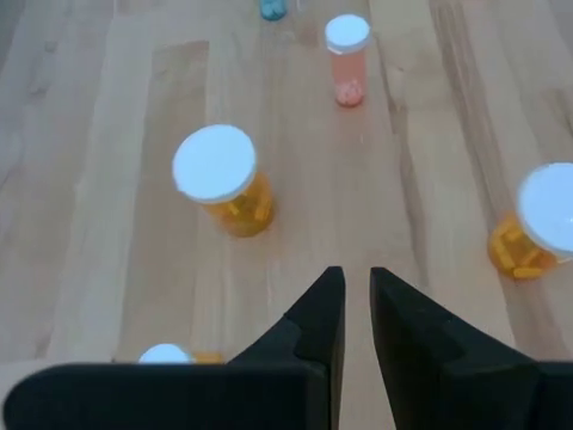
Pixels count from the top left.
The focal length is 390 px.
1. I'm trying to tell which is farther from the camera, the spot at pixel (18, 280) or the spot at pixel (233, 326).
spot at pixel (18, 280)
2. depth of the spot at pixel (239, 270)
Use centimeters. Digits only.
25.1
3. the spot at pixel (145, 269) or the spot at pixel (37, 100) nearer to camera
spot at pixel (145, 269)
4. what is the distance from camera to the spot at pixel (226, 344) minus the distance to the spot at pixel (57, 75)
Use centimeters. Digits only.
-11.9
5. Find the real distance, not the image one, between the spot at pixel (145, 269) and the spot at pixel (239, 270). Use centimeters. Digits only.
6.4
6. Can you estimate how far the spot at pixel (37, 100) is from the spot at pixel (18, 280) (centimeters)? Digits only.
15.8
